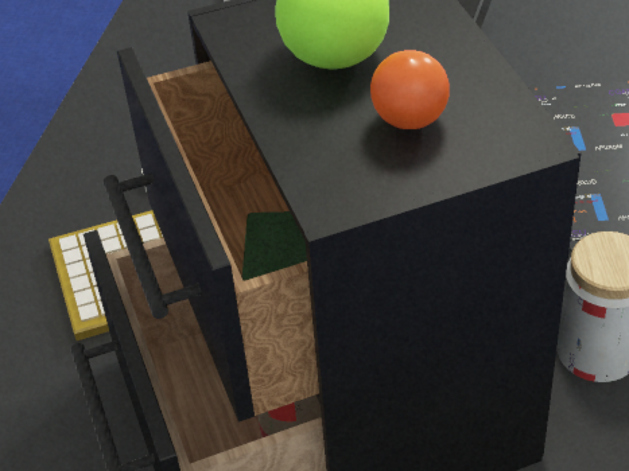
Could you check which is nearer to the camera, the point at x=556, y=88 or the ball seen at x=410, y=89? the ball seen at x=410, y=89
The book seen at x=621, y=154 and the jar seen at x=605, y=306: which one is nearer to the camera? the jar
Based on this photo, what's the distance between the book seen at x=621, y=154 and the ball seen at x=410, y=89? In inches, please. approx. 21.7 in
